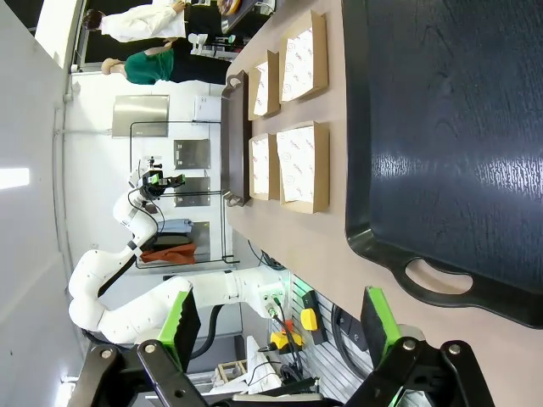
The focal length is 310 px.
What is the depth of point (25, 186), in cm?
233.0
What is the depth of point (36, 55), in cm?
209.4
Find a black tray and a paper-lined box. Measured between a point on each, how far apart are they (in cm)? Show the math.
Black tray: at (445, 175), depth ≈ 26.3 cm
Paper-lined box: at (263, 146), depth ≈ 66.4 cm
Gap across the image ≈ 21.8 cm
Depth gap = 66.4 - 26.3 = 40.1 cm
Total distance = √(gap across the image² + depth gap²) = √(21.8² + 40.1²) = 45.6 cm
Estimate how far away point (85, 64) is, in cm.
321.4
